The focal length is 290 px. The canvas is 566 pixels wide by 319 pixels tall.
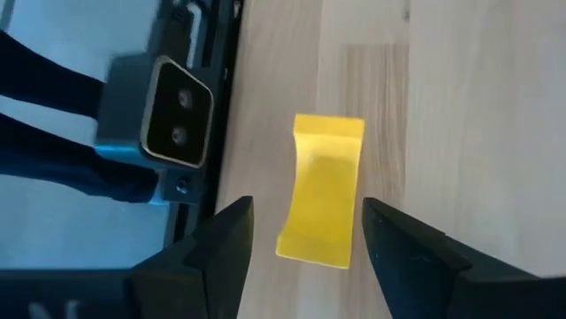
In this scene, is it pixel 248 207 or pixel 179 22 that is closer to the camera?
pixel 248 207

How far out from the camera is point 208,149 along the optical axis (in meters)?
0.15

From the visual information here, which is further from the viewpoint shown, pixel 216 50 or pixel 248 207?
pixel 216 50

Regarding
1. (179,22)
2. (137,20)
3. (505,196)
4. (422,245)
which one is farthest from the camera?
(137,20)

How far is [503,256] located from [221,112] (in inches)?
5.89

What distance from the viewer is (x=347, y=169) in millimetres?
125

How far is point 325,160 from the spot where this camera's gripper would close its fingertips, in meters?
0.03

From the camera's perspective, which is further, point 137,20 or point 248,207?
point 137,20

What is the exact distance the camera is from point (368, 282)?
0.13 metres

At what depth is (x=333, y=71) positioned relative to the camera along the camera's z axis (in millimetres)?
151

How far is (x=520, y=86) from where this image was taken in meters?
0.13

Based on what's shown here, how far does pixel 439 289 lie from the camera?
0.06 meters

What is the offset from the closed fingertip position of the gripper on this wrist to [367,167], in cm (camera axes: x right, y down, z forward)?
(3.1, -1.5, 3.1)

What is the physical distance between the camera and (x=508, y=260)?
0.12 metres

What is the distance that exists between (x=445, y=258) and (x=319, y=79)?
112 mm

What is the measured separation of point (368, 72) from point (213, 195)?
10.4 centimetres

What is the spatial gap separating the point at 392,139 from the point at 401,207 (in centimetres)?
3.3

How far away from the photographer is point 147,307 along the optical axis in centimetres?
3.7

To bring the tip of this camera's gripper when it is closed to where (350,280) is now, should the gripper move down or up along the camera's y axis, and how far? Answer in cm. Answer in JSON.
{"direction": "down", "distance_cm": 3.8}

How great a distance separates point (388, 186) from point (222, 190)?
0.281ft

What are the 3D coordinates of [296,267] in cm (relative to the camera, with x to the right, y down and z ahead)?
(0.8, 5.3, 14.2)

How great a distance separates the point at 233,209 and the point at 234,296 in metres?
0.02

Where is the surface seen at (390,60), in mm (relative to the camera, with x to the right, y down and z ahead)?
(55, -50, 145)

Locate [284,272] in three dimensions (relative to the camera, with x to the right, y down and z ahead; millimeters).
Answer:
(1, 56, 143)

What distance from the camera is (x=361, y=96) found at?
14.6 cm

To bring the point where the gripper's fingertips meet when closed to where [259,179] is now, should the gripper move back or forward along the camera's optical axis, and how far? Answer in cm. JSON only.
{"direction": "forward", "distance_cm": 4.4}

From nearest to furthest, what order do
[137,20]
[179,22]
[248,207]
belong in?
1. [248,207]
2. [179,22]
3. [137,20]
